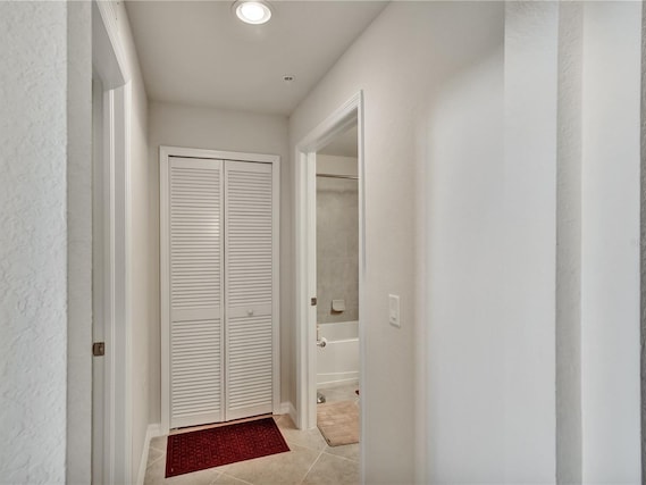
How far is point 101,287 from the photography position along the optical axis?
4.42ft

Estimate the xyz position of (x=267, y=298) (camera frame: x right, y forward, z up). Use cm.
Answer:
(-46, 268, -45)

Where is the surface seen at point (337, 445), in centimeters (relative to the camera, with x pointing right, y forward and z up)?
(10, 227, -138)

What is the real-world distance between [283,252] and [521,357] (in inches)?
86.2

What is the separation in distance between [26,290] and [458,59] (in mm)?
1233

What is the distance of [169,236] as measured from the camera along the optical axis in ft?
7.92

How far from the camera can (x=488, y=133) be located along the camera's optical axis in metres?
0.98

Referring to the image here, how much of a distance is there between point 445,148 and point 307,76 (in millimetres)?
1296

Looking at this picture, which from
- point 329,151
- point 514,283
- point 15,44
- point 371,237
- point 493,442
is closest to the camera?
point 15,44

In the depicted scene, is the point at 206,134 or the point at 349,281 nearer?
the point at 206,134

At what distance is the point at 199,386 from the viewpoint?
2471 millimetres

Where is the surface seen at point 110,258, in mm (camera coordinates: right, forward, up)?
(-900, 1365, -67)

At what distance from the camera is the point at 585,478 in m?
0.64

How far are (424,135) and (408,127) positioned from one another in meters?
0.10

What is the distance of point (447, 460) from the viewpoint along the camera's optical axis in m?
1.15

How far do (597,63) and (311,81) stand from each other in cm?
178

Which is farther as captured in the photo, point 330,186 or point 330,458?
point 330,186

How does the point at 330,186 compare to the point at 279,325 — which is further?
the point at 330,186

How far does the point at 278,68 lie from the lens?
1986 millimetres

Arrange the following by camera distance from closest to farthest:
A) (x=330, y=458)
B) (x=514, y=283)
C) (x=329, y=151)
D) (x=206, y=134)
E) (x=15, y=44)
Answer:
1. (x=15, y=44)
2. (x=514, y=283)
3. (x=330, y=458)
4. (x=206, y=134)
5. (x=329, y=151)

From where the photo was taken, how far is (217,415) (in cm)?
250

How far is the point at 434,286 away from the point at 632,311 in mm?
628

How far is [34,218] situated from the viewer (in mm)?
317
